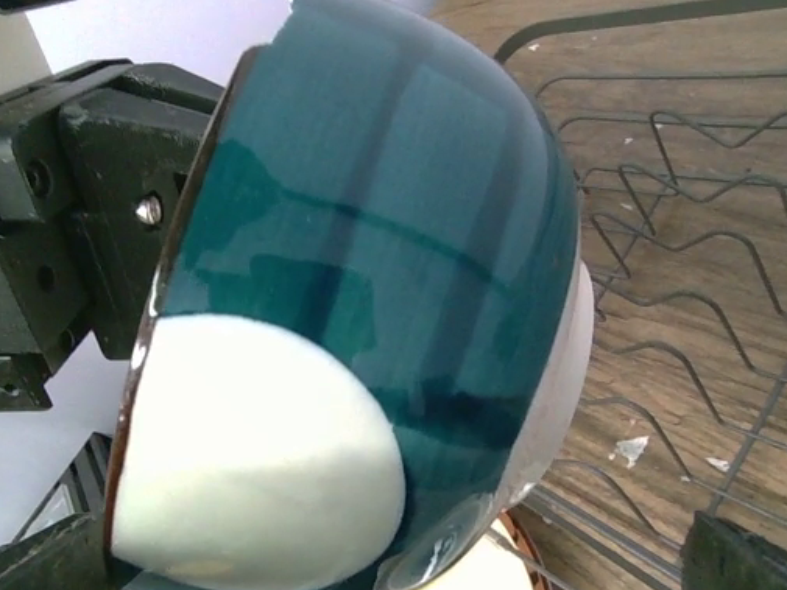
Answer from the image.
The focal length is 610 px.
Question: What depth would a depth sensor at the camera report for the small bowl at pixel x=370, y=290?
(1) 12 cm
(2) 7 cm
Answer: 2

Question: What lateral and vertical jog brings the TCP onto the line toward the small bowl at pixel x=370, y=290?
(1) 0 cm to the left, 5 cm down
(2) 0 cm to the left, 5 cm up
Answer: 2

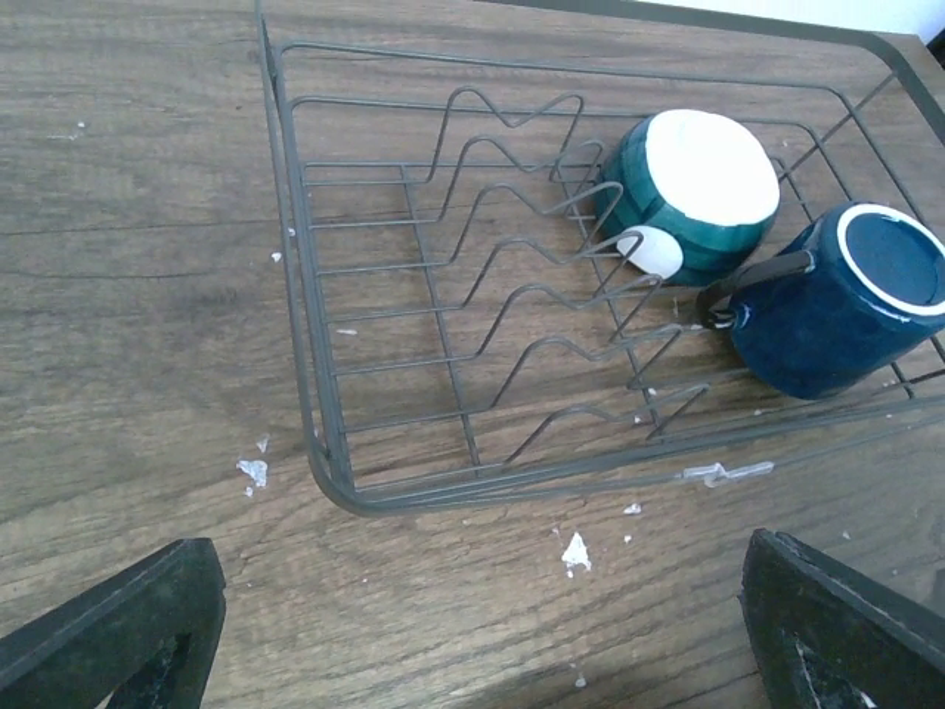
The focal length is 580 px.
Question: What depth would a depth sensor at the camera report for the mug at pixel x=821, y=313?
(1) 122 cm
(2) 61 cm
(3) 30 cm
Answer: 3

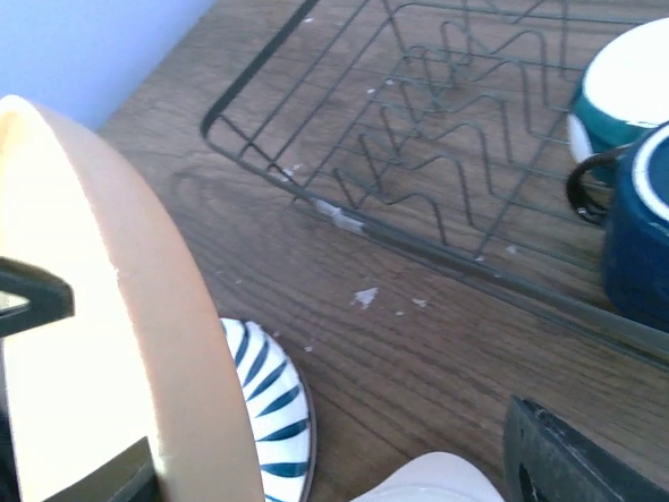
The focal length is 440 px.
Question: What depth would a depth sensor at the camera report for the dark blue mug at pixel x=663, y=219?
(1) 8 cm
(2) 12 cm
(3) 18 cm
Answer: 3

